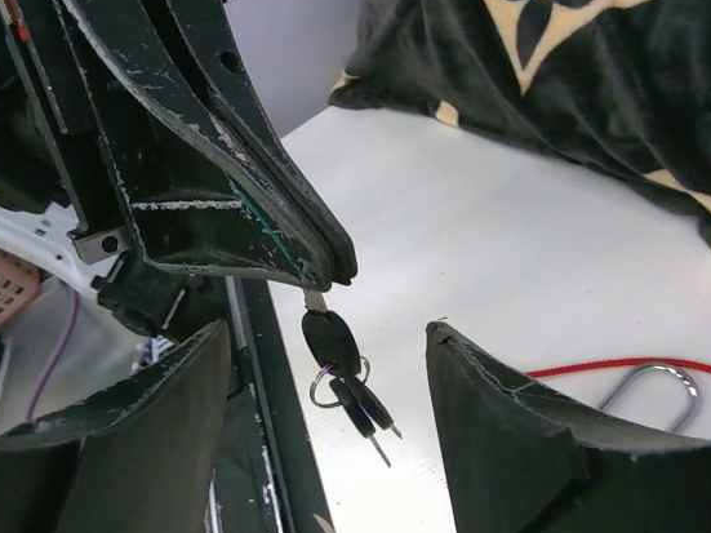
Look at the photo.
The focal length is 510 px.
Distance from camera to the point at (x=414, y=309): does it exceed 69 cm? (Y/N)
N

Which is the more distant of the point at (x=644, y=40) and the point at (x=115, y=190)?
the point at (x=644, y=40)

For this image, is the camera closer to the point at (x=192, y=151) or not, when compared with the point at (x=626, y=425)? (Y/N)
N

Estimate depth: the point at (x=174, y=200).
17.1 cm

